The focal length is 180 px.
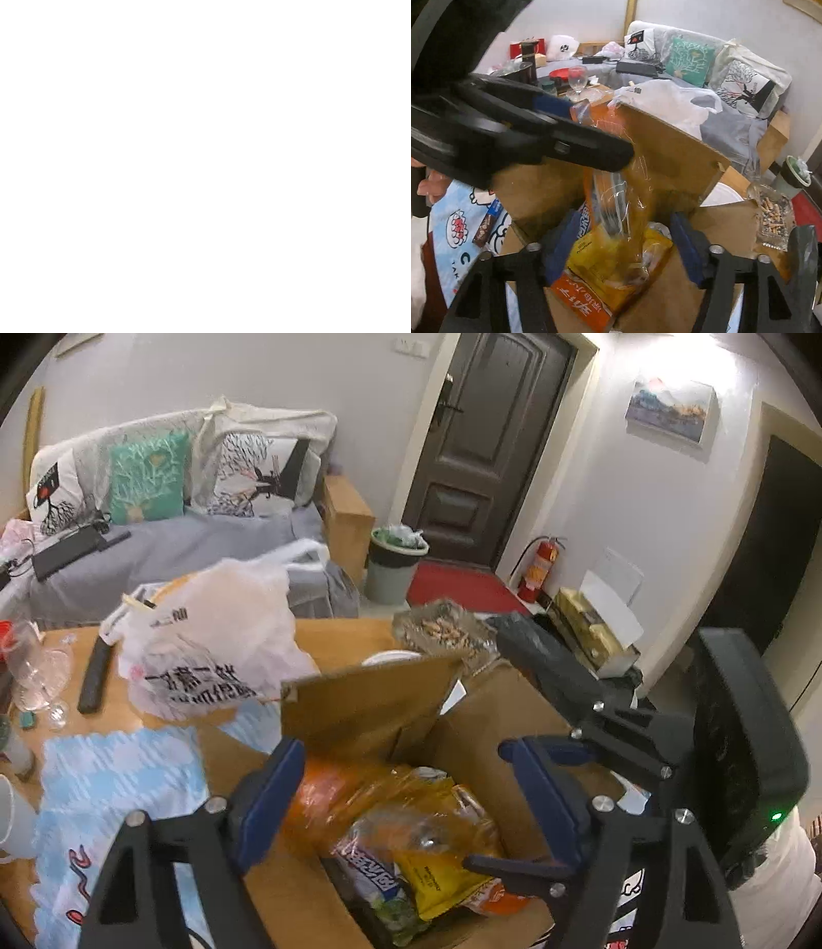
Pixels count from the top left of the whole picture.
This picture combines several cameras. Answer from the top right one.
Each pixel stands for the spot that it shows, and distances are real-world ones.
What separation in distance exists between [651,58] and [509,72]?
1.521 metres

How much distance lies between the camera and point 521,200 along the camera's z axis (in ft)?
0.519

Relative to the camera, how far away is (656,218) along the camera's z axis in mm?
237

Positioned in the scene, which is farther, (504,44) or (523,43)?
(504,44)

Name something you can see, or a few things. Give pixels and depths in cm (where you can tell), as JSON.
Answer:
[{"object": "open cardboard box", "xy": [676, 156], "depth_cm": 17.1}, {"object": "yellow pack", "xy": [595, 260], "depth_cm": 15.4}, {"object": "orange clear-front snack pouch", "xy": [621, 202]}, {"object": "dark chocolate bar", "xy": [488, 226], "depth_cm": 23.1}]

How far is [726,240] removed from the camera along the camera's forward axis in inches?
4.52

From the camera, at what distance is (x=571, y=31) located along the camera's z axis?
4.723 feet

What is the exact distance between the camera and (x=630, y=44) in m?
1.596

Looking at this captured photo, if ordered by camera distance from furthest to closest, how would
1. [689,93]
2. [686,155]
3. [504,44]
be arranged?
[504,44] > [689,93] > [686,155]

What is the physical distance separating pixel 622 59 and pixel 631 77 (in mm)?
593

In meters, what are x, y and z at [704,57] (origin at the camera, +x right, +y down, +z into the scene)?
(0.695, -0.883, 1.091)

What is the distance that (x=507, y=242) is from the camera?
14.3 cm

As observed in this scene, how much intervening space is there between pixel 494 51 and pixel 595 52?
111.8 cm

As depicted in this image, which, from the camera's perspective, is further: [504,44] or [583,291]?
[504,44]

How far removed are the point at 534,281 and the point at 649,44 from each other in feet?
6.467

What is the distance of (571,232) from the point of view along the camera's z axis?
0.327 ft

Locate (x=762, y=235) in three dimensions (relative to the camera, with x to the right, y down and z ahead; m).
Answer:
(0.277, 0.131, 0.231)

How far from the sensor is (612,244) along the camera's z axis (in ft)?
0.495
